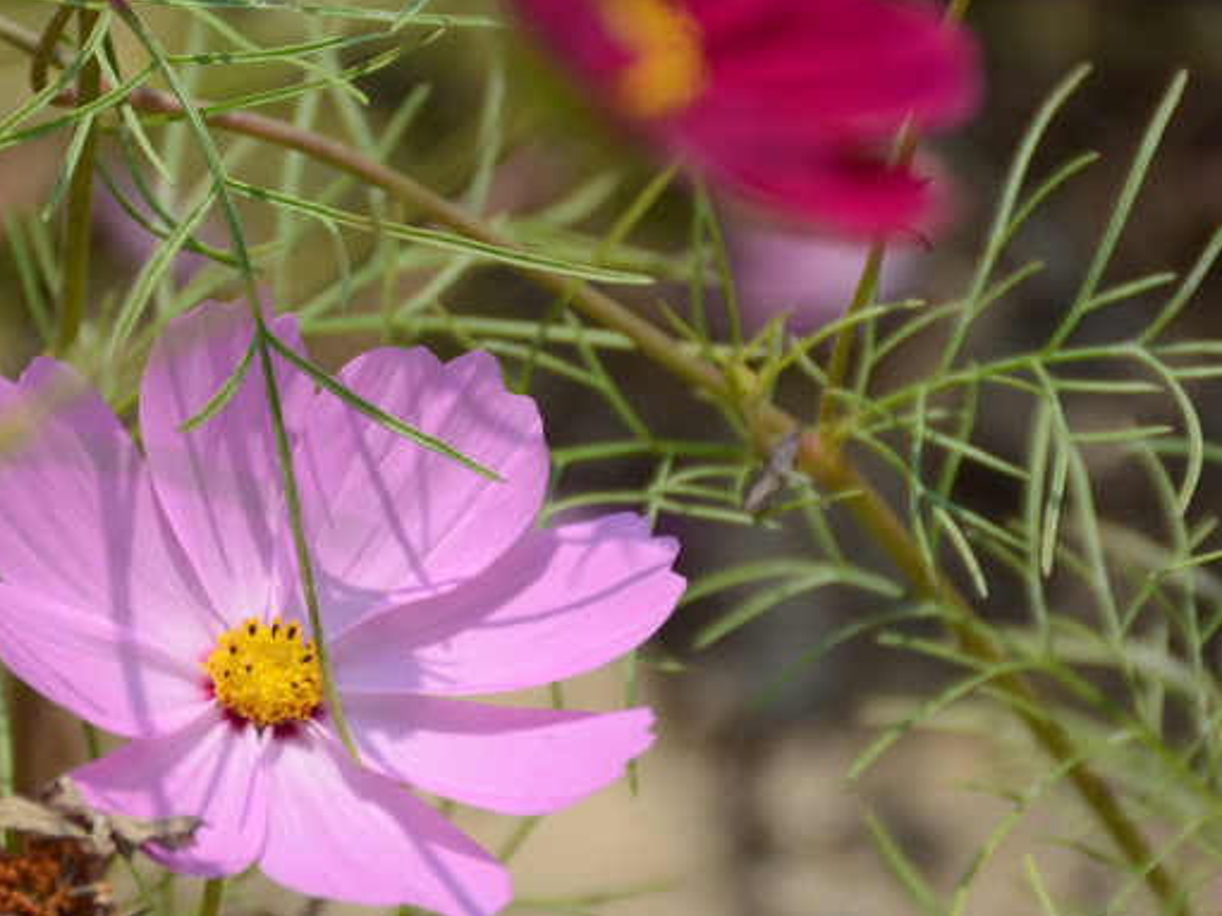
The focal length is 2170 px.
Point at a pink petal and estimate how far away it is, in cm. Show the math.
Location: (522, 615)
Edges: (335, 678), (675, 563)
Span in pixels = √((675 - 335)² + (678 - 563)²) = 359 px
True span ≈ 3.5 cm
Distance = focal length × true span / span in pixels = 2170 × 3.5 / 359 = 21.2 cm
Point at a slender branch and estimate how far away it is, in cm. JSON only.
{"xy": [82, 185], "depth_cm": 20.7}
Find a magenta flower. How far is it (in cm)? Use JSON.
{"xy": [230, 606], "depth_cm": 22.1}
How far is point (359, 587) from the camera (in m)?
0.219
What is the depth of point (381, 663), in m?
0.215
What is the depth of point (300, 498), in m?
0.219
